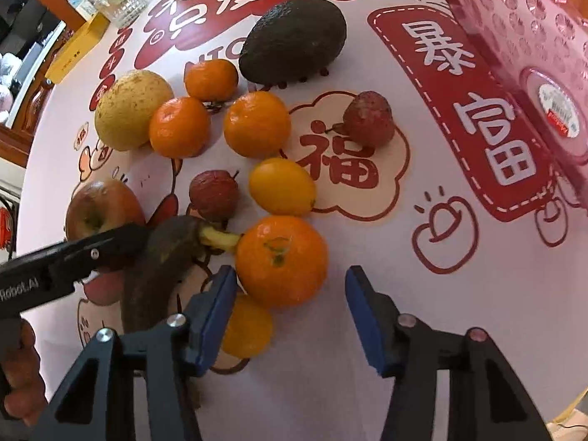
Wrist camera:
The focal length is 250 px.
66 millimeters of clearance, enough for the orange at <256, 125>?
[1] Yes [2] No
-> 1
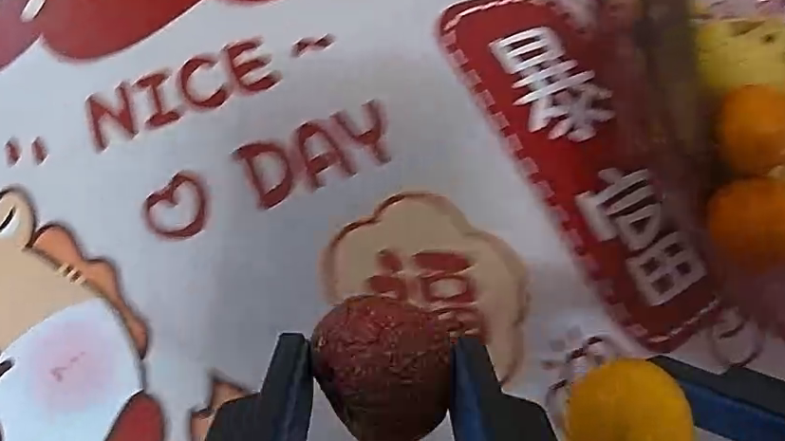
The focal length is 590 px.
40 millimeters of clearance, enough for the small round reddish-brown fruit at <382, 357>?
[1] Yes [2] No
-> 1
